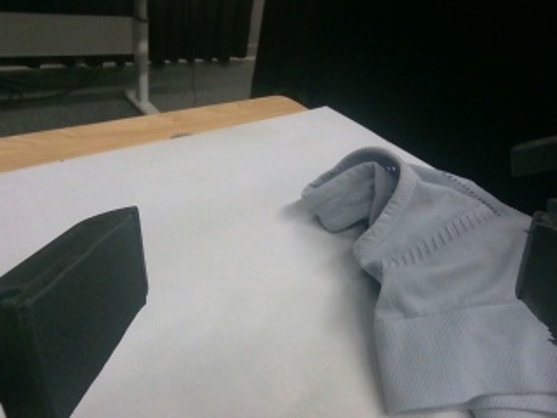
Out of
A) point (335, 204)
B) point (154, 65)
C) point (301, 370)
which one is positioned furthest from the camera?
point (154, 65)

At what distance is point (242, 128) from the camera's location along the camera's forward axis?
1.640ft

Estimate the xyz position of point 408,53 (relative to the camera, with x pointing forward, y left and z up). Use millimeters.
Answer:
(915, -320, 384)

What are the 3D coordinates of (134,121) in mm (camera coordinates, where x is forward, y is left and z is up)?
(501, 186, 115)

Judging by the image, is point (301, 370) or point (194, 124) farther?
point (194, 124)

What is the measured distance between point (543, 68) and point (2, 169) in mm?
845

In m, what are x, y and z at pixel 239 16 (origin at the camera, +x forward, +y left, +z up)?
(2.380, 0.243, 1.207)

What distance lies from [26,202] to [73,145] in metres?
0.131

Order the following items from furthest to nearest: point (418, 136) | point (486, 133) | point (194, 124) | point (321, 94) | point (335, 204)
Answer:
point (321, 94)
point (418, 136)
point (486, 133)
point (194, 124)
point (335, 204)

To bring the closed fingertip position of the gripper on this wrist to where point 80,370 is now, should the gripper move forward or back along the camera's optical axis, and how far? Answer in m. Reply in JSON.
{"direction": "back", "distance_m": 0.043}

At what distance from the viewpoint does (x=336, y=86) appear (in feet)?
3.826

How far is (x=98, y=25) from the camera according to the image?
1518 mm

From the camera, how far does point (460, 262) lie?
27.5cm

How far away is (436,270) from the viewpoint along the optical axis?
10.65 inches

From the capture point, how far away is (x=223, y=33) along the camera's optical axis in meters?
2.388

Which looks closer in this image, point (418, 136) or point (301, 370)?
point (301, 370)

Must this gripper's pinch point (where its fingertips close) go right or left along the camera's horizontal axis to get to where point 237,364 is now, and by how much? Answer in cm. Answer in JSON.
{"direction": "left", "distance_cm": 4.1}

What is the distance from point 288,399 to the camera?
22.9 cm

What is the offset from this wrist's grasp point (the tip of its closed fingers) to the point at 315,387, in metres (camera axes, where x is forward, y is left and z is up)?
(0.125, -0.009, -0.106)

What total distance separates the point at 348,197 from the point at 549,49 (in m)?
0.606

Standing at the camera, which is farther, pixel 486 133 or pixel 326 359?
pixel 486 133

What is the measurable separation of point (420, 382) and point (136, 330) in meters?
0.188

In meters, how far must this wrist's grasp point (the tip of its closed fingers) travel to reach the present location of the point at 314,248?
0.232

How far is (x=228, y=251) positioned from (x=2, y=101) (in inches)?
70.36

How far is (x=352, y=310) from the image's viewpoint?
0.293 m

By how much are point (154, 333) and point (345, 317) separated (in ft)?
0.450

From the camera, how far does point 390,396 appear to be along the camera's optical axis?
0.241 m
